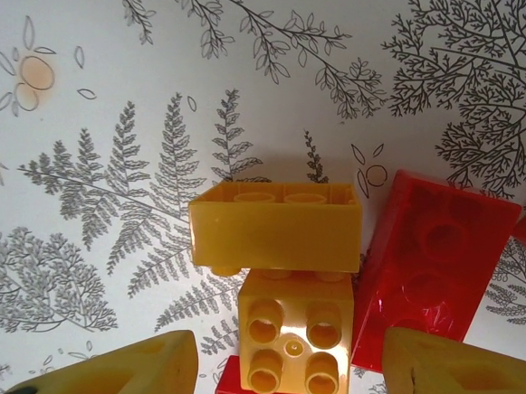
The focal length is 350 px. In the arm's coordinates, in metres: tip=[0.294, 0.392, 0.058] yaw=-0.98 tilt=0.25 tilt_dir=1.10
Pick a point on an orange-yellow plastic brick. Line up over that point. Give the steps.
Orange-yellow plastic brick: pixel (295, 318)
Where the gripper would land: (290, 337)
Error right in the picture ≈ 0.001 m
Error up in the picture ≈ 0.005 m
Picture right, in the arm's axes = (cos(yaw), sin(yaw)) = (cos(-0.98), sin(-0.98)) = (0.557, -0.830)
Picture up, in the arm's axes = (-sin(yaw), cos(yaw)) = (0.830, 0.557)
Move = error right × picture right + error up × picture up = 0.001 × (0.557, -0.830) + 0.005 × (0.830, 0.557) = (0.005, 0.002) m
Target = tip + move = (0.294, 0.392) + (0.005, 0.002) = (0.299, 0.394) m
Distance to move = √(0.005² + 0.002²) = 0.005 m
Lined up to begin with (within 0.02 m)? 0.005 < 0.02, so yes
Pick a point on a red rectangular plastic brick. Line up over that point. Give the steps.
Red rectangular plastic brick: pixel (442, 233)
Where the gripper would land: (290, 337)
Error right in the picture ≈ 0.043 m
Error up in the picture ≈ 0.026 m
Picture right, in the arm's axes = (cos(yaw), sin(yaw)) = (cos(-0.98), sin(-0.98)) = (0.557, -0.830)
Picture up, in the arm's axes = (-sin(yaw), cos(yaw)) = (0.830, 0.557)
Move = error right × picture right + error up × picture up = 0.043 × (0.557, -0.830) + 0.026 × (0.830, 0.557) = (0.046, -0.021) m
Target = tip + move = (0.294, 0.392) + (0.046, -0.021) = (0.340, 0.371) m
Distance to move = √(0.046² + (-0.021)²) = 0.051 m
Lined up to begin with (within 0.02 m)? 0.051 ≥ 0.02, so no
